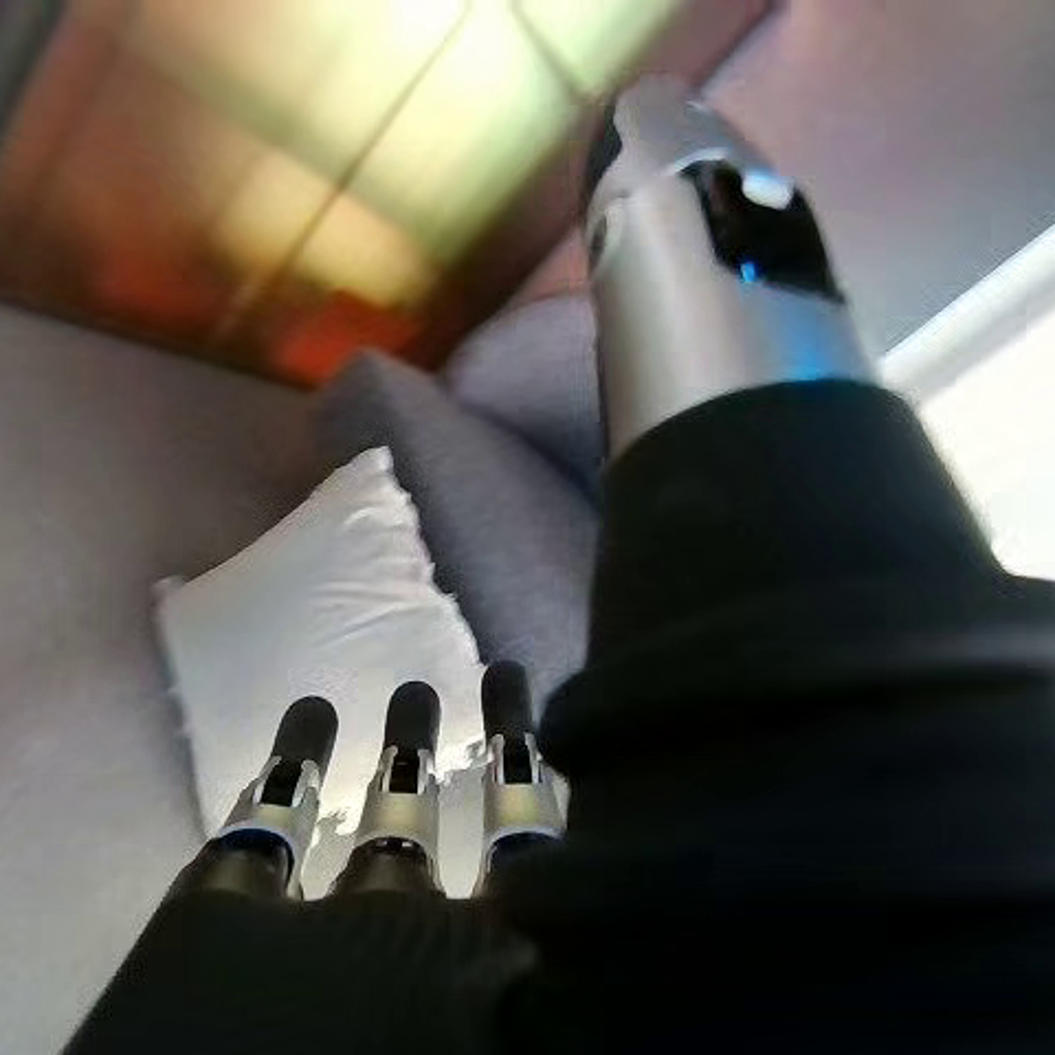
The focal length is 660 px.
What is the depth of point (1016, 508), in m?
1.88
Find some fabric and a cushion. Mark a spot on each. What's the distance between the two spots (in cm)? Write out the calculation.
Fabric: pixel (511, 528), depth ≈ 89.8 cm
Cushion: pixel (328, 609), depth ≈ 70.9 cm
Offset in the image plane ≈ 23.0 cm
Depth offset = 89.8 - 70.9 = 18.9 cm
Total distance = sqrt(offset in the image plane^2 + depth offset^2) = sqrt(23.0^2 + 18.9^2) = 29.8 cm
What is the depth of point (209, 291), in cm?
124.3
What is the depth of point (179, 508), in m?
1.03
